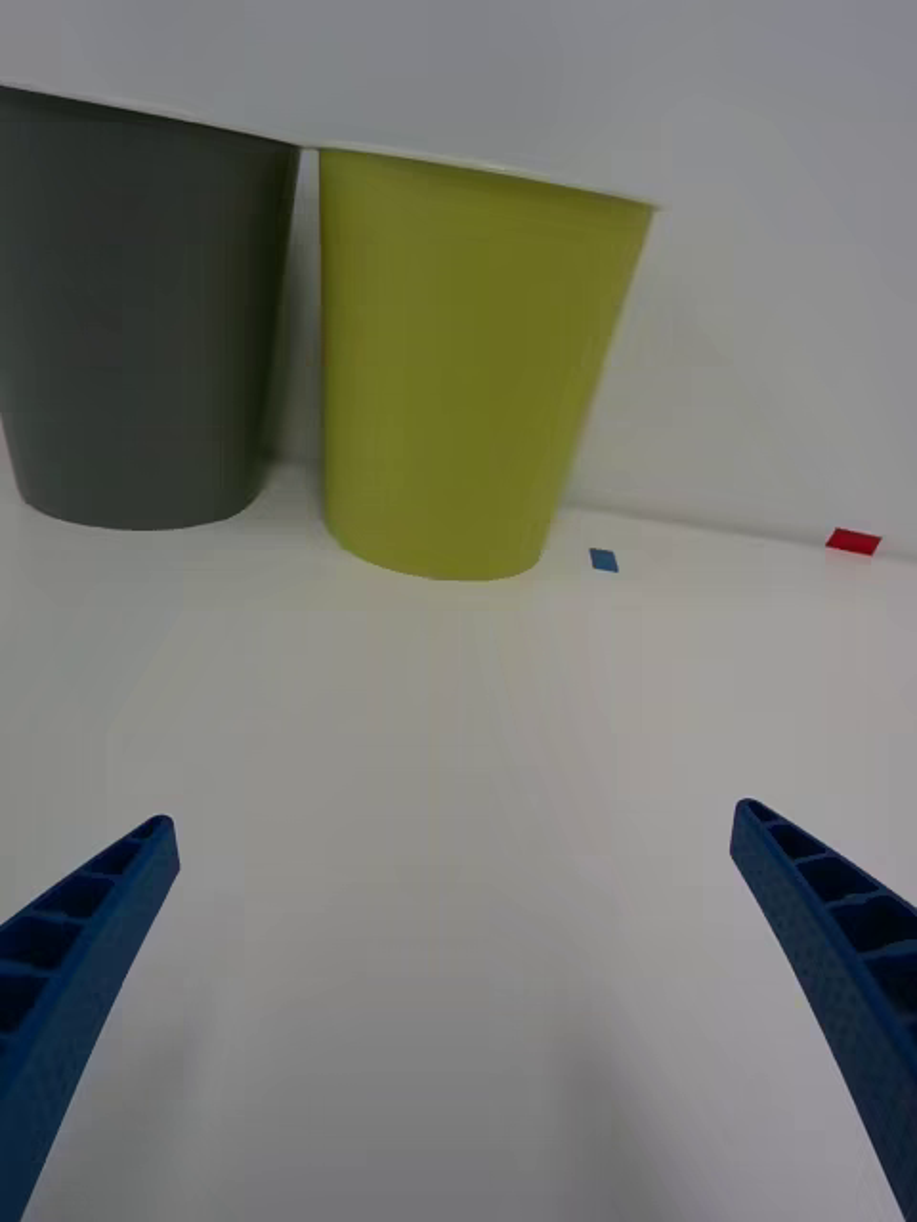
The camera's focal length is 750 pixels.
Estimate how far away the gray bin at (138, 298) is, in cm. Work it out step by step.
Actual span ≈ 22.6 cm
Edges: (101, 523), (150, 118)
Apparent span = sqrt((150 - 101)^2 + (523 - 118)^2) = 408 px
Distance from the camera = focal length * actual span / apparent span = 750 * 22.6 / 408 = 41.5 cm
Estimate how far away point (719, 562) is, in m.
0.594
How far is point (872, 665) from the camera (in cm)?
48.0
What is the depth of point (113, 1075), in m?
0.196
